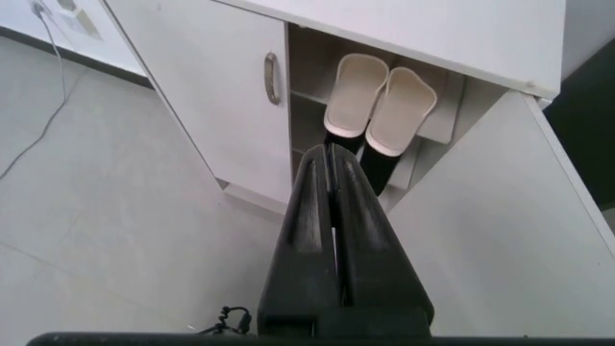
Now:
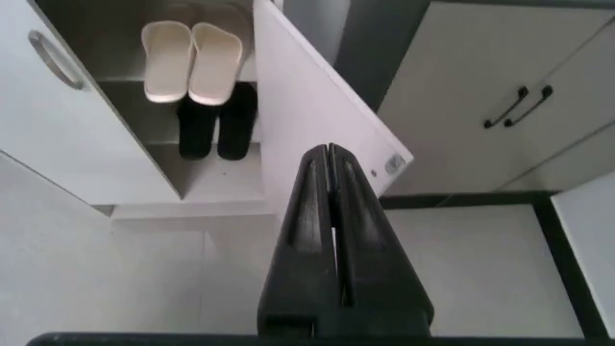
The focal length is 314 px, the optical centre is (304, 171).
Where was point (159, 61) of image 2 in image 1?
[345, 91]
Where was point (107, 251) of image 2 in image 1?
[210, 220]
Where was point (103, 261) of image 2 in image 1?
[204, 228]
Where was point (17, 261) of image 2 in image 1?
[143, 198]
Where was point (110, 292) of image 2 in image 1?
[201, 258]
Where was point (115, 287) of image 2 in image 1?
[206, 255]
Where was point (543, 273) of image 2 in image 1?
out of view
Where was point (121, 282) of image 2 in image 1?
[212, 252]
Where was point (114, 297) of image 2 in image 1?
[202, 263]
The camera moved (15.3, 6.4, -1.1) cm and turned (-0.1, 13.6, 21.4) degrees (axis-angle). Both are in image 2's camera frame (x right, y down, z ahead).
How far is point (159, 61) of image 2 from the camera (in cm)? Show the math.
In image 1: (345, 91)
Lens distortion: small
Without the rotation = (345, 91) rotated by (0.1, -13.6, -21.4) degrees = (239, 94)
Shift in x = 239 - 159 = 80 px
Pixels from centre = 239 - 304 = -65 px
Depth = (focal length · move right - pixels from centre · move ahead) / shift = (314 · 15.3 - (-65) · (-1.1)) / 80 = (4804.2 - 71.5) / 80 = 4732.7 / 80 = 59.2 cm
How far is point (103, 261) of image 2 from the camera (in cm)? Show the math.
In image 1: (204, 228)
Lens distortion: small
Without the rotation = (204, 228) rotated by (0.1, -13.6, -21.4) degrees = (148, 284)
Shift in x = 148 - 103 = 45 px
Pixels from centre = 148 - 304 = -156 px
Depth = (focal length · move right - pixels from centre · move ahead) / shift = (314 · 15.3 - (-156) · (-1.1)) / 45 = (4804.2 - 171.6) / 45 = 4632.6 / 45 = 102.9 cm
